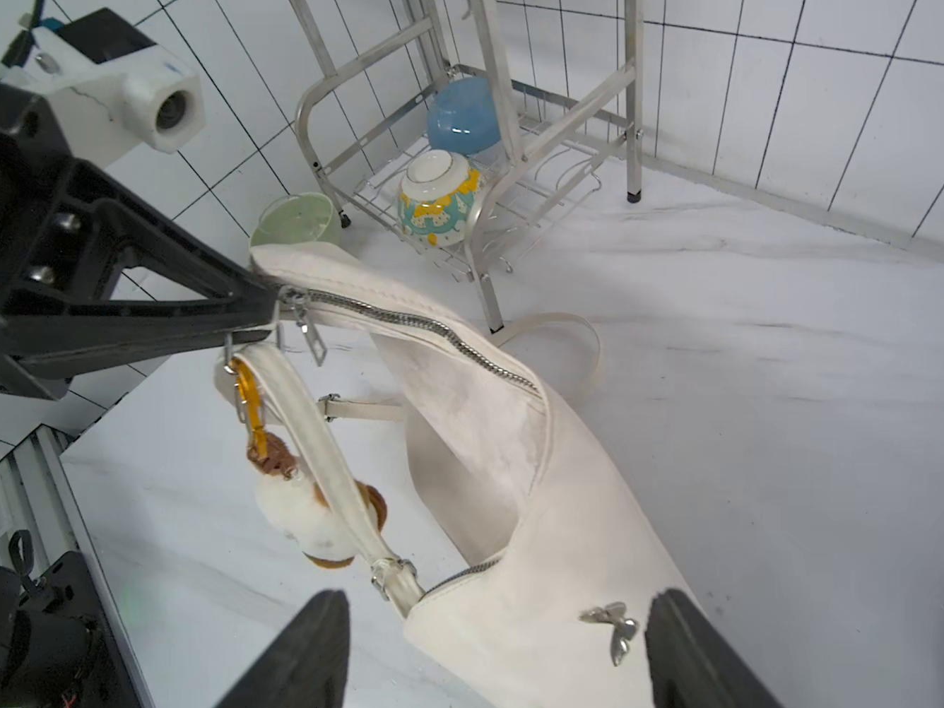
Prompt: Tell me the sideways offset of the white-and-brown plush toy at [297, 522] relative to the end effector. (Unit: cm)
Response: 10.2 centimetres to the left

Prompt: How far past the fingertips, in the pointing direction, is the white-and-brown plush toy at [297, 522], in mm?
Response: 111 millimetres

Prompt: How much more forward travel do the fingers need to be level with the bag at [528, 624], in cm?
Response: 7.1 centimetres

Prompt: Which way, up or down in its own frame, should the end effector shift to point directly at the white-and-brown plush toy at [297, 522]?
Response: down

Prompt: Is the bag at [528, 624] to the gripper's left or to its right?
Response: right

